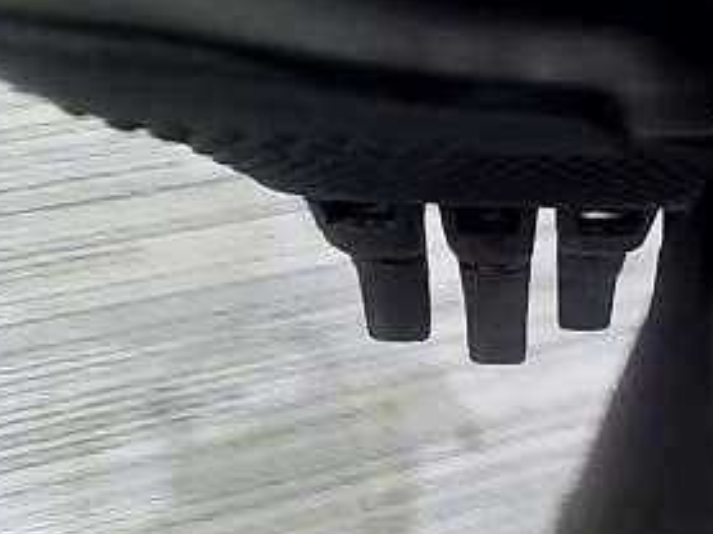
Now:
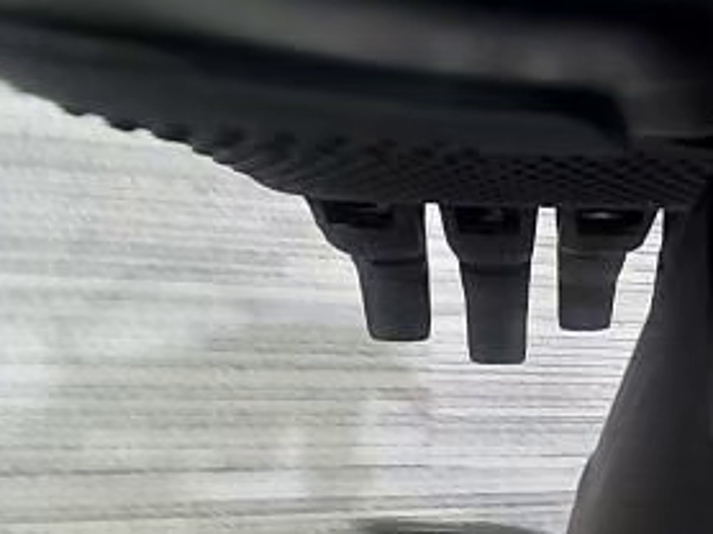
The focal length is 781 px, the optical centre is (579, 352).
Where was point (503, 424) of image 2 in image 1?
hidden
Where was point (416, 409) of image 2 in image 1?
hidden
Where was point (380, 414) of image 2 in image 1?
hidden
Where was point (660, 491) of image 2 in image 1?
on the gripper
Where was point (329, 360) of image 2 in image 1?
hidden
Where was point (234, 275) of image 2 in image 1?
hidden
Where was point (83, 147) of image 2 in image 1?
out of view
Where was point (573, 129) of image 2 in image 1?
on the gripper
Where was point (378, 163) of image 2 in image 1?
on the gripper
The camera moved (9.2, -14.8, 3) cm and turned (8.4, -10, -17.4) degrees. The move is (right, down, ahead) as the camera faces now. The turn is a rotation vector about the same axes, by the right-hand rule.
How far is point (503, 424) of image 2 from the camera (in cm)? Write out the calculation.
In image 1: hidden, so can't triangulate
Depth by eye ~ 60.3 cm
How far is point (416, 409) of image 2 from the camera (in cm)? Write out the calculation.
In image 1: hidden, so can't triangulate
Depth by eye ~ 59.5 cm
